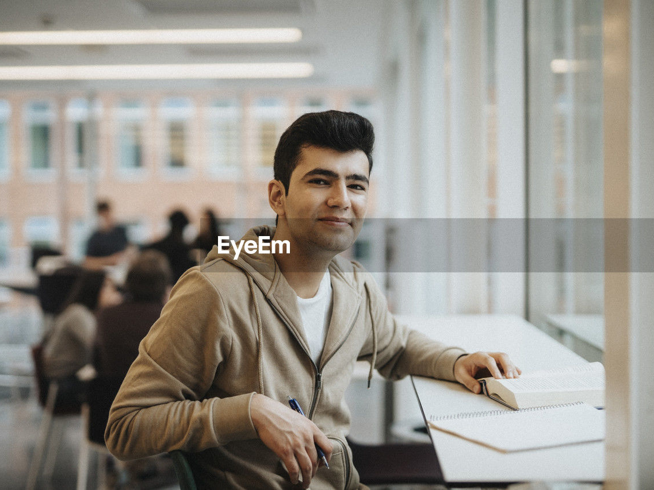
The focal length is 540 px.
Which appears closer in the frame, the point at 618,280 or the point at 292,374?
the point at 618,280

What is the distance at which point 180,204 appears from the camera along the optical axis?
9223 mm

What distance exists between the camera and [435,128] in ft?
11.4

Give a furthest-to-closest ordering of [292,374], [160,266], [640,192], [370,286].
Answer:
[160,266]
[370,286]
[292,374]
[640,192]

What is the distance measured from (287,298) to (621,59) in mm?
744

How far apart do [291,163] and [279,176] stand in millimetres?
50

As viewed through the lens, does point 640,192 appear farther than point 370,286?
No

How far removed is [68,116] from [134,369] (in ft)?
23.5

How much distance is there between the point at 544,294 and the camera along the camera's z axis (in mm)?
2204

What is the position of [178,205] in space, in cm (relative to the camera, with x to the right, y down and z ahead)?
(-250, -65, 894)

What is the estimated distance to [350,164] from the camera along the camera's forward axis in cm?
115

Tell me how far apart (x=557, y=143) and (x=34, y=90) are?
259 inches

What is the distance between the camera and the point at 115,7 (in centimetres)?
370

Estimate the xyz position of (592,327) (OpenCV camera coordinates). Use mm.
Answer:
(834, 261, 1721)

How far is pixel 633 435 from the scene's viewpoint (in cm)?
82

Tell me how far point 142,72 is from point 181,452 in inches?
210

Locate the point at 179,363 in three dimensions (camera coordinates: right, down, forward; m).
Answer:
(-0.29, 0.23, 1.03)

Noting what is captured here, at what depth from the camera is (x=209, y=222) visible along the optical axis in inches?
164

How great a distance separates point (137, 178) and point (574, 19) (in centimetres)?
838

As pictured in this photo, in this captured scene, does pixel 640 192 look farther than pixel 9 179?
No

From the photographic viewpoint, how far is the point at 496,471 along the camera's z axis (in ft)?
2.83

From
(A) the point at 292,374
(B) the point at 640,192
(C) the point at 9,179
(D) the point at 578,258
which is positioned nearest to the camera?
(B) the point at 640,192

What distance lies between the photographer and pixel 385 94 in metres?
5.98
